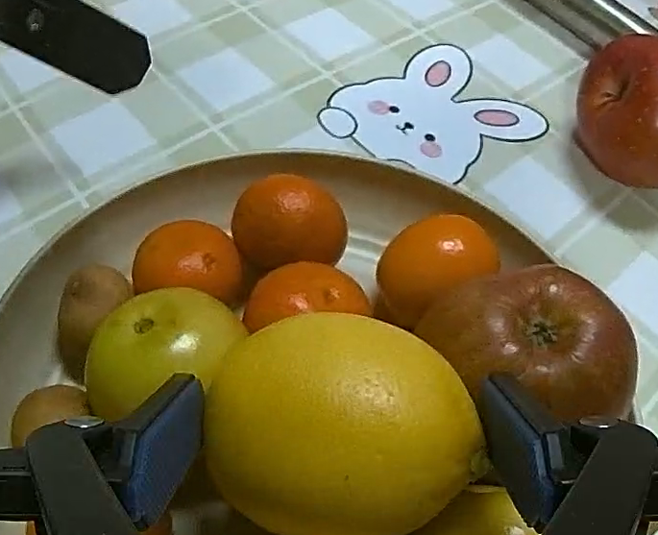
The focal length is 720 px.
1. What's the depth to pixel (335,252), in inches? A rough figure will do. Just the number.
9
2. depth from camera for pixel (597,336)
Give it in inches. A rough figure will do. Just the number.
7
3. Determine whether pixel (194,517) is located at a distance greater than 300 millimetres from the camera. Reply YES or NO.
NO
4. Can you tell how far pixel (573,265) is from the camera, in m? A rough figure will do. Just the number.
0.27
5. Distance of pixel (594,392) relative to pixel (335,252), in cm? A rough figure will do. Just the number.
10
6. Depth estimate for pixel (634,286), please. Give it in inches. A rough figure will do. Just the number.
11
